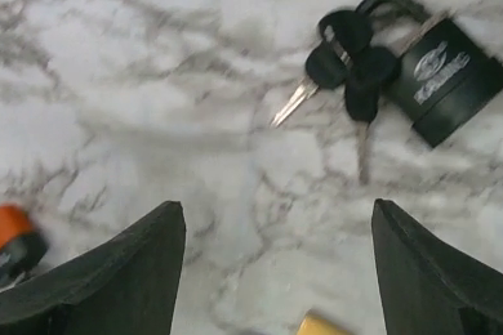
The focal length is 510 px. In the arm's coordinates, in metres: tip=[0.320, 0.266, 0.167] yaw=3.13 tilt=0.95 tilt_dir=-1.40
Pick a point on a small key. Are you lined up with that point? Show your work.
Small key: pixel (325, 67)
Going straight down, the gripper lands at: (351, 194)
Error right in the image ≈ -0.012 m
Error up in the image ≈ 0.073 m
Image right, in the arm's axes = (cos(yaw), sin(yaw)) = (cos(3.13), sin(3.13)) = (-1.000, 0.012)
Image up, in the arm's axes = (-sin(yaw), cos(yaw)) = (-0.012, -1.000)
Move = error right × image right + error up × image up = -0.012 × (-1.000, 0.012) + 0.073 × (-0.012, -1.000) = (0.011, -0.073) m
Target = tip + move = (0.320, 0.266) + (0.011, -0.073) = (0.331, 0.193) m
Distance to move = √(0.011² + (-0.073)²) = 0.074 m
Lined up (within 0.02 m)? 0.074 ≥ 0.02, so no
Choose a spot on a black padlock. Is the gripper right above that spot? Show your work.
Black padlock: pixel (448, 79)
Going straight down, the gripper lands at: (351, 194)
Error right in the image ≈ 0.055 m
Error up in the image ≈ 0.059 m
Image right, in the arm's axes = (cos(yaw), sin(yaw)) = (cos(3.13), sin(3.13)) = (-1.000, 0.012)
Image up, in the arm's axes = (-sin(yaw), cos(yaw)) = (-0.012, -1.000)
Move = error right × image right + error up × image up = 0.055 × (-1.000, 0.012) + 0.059 × (-0.012, -1.000) = (-0.056, -0.058) m
Target = tip + move = (0.320, 0.266) + (-0.056, -0.058) = (0.264, 0.208) m
Distance to move = √((-0.056)² + (-0.058)²) = 0.081 m
Lined up (within 0.02 m)? 0.081 ≥ 0.02, so no
